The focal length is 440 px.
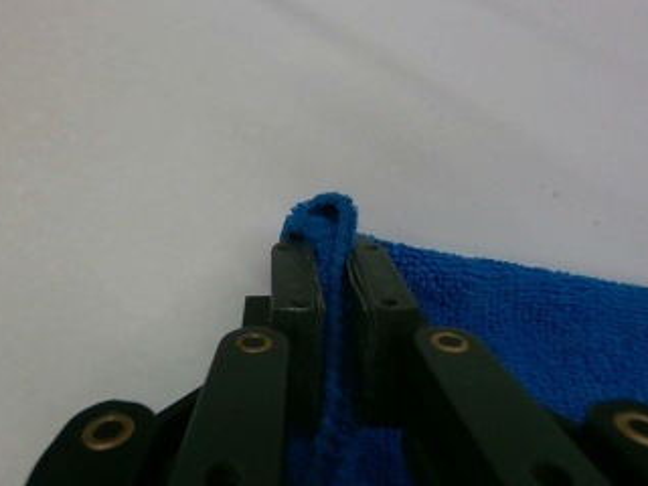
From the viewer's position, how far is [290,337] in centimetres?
7.7

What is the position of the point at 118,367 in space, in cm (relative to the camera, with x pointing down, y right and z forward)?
(3.2, -5.3, 10.9)

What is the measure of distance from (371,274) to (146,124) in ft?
0.328

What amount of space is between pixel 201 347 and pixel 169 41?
116 mm

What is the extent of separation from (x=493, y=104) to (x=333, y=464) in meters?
0.140

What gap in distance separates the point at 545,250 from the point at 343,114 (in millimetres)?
80

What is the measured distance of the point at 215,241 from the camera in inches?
5.06

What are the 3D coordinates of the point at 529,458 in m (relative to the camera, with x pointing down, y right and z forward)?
(0.024, 0.022, 0.050)

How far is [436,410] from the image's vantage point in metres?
0.063

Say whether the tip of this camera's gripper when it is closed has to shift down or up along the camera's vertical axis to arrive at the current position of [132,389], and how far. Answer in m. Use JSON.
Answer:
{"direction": "down", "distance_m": 0.029}

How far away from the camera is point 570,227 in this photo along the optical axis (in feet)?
0.488

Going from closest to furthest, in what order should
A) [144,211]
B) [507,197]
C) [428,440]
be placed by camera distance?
1. [428,440]
2. [144,211]
3. [507,197]

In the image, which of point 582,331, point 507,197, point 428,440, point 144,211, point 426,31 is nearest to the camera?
point 428,440

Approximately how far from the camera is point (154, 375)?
0.360 feet

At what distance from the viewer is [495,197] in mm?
150

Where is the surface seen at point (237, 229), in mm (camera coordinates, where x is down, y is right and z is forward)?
(-4, -26, 131)

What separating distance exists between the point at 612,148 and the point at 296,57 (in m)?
0.119

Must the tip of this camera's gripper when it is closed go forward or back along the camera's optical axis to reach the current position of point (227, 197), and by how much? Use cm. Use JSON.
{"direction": "forward", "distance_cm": 2.3}

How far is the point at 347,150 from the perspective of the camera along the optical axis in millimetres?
150

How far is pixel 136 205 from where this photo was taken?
13.0cm

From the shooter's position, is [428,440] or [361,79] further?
[361,79]

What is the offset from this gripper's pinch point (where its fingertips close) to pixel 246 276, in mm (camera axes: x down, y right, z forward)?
(1, -21, 13)

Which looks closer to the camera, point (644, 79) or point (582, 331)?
point (582, 331)

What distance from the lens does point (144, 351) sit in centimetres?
11.2

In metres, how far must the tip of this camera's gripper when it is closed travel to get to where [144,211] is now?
0.059

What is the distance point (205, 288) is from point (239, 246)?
0.054 feet

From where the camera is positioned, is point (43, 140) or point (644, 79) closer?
point (43, 140)
